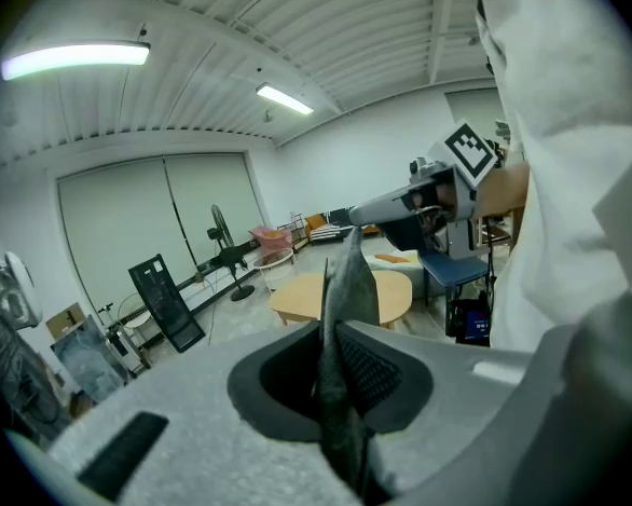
the surface at (229,303)–the surface at (340,234) distance (meters) = 2.44
the surface at (275,285)–the surface at (223,113) distance (meters) = 2.97
the surface at (230,181)–the surface at (410,310) distance (meters) = 3.80
